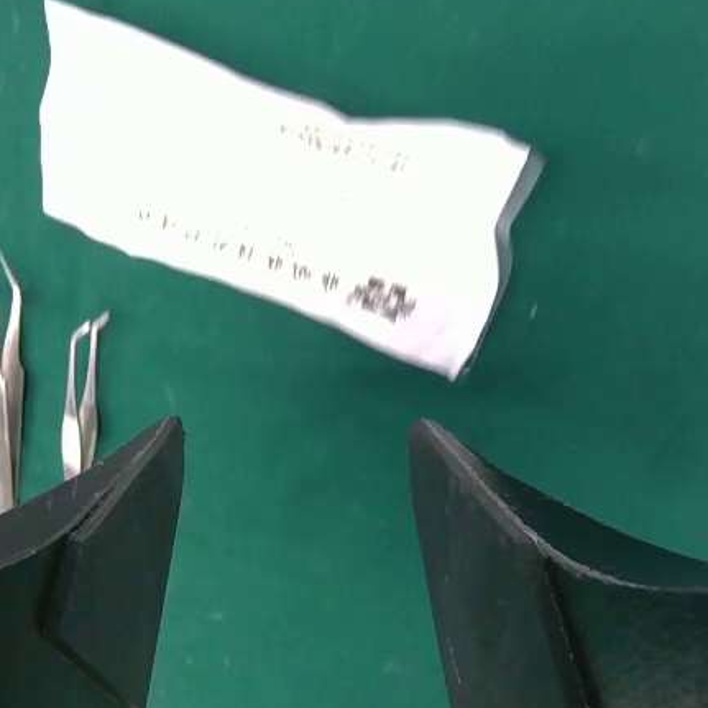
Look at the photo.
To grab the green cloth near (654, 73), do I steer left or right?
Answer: Right
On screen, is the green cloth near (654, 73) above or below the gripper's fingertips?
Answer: Above
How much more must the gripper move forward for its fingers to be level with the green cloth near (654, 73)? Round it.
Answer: 2 inches
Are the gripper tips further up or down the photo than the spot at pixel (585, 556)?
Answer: Up
